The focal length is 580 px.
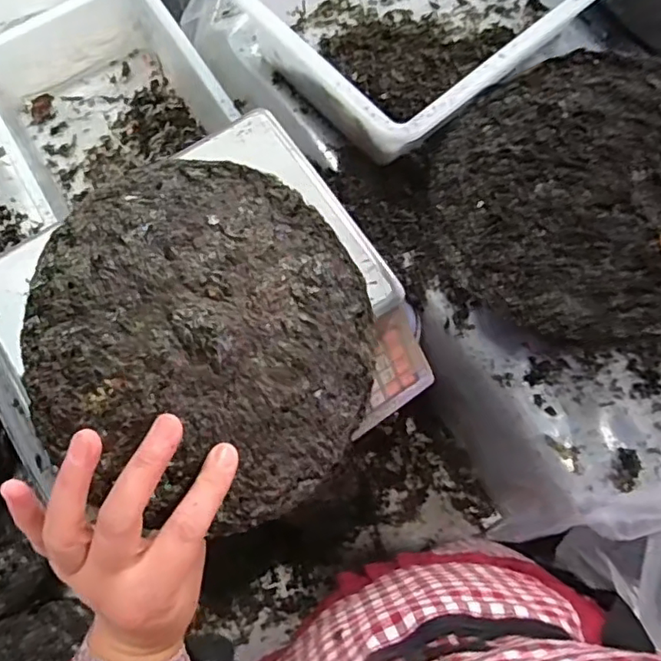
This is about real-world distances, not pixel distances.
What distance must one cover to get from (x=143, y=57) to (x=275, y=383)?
28.34 inches

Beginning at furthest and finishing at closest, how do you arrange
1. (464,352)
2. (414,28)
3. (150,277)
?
(414,28) > (464,352) > (150,277)

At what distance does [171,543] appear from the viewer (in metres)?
0.280

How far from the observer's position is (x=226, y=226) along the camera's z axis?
318 mm

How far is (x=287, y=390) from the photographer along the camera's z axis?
1.114ft

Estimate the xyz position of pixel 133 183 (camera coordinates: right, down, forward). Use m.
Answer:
(-0.102, -0.076, 0.287)

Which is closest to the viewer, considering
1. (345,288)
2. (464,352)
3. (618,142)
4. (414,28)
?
(345,288)

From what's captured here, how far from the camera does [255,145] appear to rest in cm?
53.5

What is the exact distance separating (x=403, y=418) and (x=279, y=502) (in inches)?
17.27

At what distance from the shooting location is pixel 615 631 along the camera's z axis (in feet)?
1.445

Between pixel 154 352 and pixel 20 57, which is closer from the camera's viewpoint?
pixel 154 352

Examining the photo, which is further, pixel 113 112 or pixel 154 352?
pixel 113 112

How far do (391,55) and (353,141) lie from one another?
0.104 metres

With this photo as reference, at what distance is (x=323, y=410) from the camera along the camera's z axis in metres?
0.354

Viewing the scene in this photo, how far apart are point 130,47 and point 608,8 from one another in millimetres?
649

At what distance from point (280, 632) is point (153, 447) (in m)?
0.491

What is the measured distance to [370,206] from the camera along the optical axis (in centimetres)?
63.7

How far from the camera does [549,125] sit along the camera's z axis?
447 mm

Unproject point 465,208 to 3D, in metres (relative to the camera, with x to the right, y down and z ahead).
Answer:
(0.100, -0.094, 0.460)

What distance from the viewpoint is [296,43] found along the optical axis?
0.574 m

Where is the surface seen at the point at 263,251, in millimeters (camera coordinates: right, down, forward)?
(-40, -46, 331)

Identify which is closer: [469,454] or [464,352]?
[464,352]

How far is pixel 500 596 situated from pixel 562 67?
38.7cm
